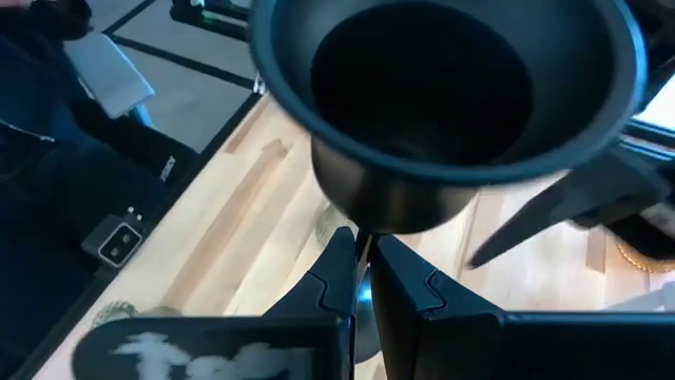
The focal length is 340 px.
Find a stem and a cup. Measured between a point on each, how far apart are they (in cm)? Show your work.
Stem: at (362, 245), depth ≈ 9.5 cm
Cup: at (447, 100), depth ≈ 9.7 cm
Difference across the image ≈ 4.7 cm
Depth difference = 9.7 − 9.5 = 0.2 cm
Straight-line distance = √(difference across the image² + depth difference²) = √(4.7² + 0.2²) = 4.7 cm
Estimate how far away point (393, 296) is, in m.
0.074
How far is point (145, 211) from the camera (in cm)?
45.4
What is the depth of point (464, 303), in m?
0.062
